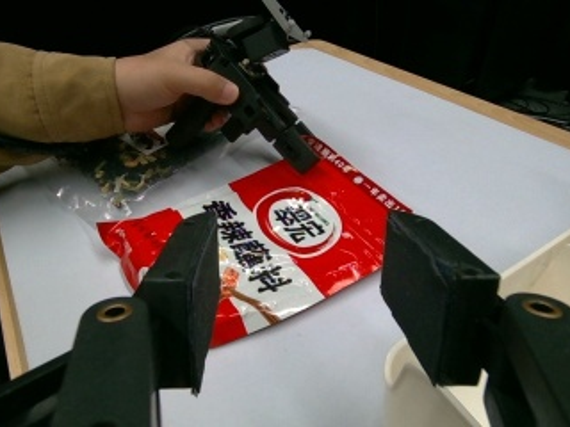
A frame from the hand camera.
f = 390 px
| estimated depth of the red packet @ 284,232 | 0.317 meters |
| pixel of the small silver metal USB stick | Not found |
